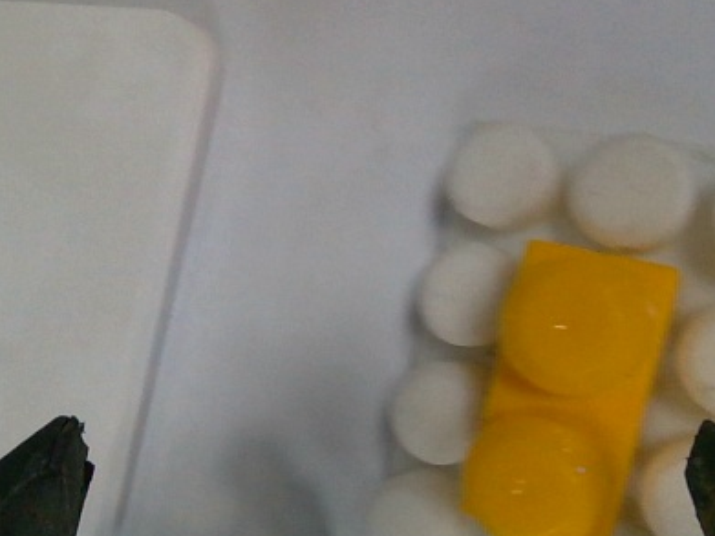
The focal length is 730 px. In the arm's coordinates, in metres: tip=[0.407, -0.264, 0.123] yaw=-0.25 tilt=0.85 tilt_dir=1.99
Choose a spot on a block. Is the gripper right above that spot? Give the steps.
Block: pixel (564, 403)
Where the gripper would land: (523, 427)
Offset right in the picture ≈ 0.005 m
Offset up in the picture ≈ 0.005 m
Picture right, in the arm's axes = (cos(yaw), sin(yaw)) = (cos(-0.25), sin(-0.25)) = (0.969, -0.247)
Picture up, in the arm's axes = (-sin(yaw), cos(yaw)) = (0.247, 0.969)
Move = offset right × picture right + offset up × picture up = 0.005 × (0.969, -0.247) + 0.005 × (0.247, 0.969) = (0.006, 0.004) m
New position = tip + move = (0.407, -0.264) + (0.006, 0.004) = (0.413, -0.260) m
Distance to move = √(0.006² + 0.004²) = 0.007 m
Lined up (within 0.02 m)? 0.007 < 0.02, so yes
